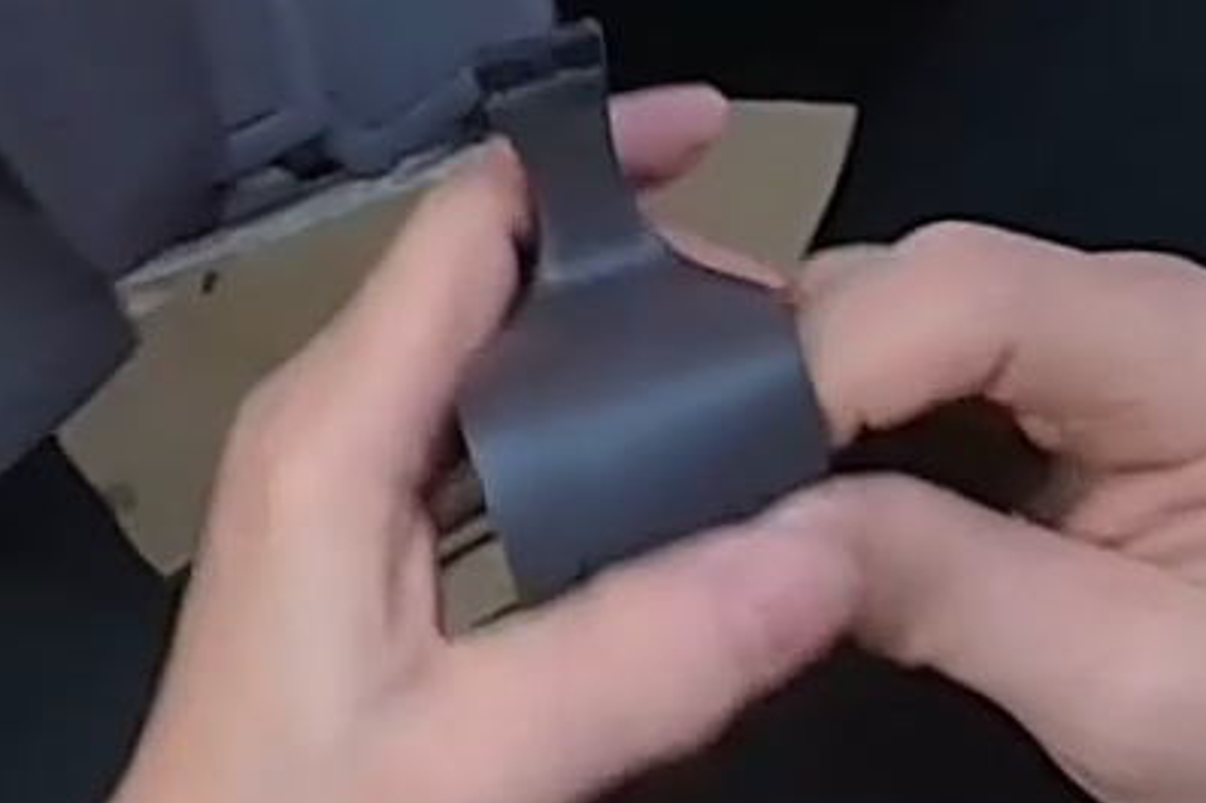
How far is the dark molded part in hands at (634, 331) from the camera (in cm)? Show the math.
Opposite edges: (499, 57), (693, 540)
Physical span ≈ 7.3 cm
Span in pixels = √((693 − 499)² + (540 − 57)²) = 521 px
Focal length ≈ 1870 px
Distance from the camera = focal length × physical span ÷ span in pixels = 1870 × 7.3 ÷ 521 = 26.2 cm
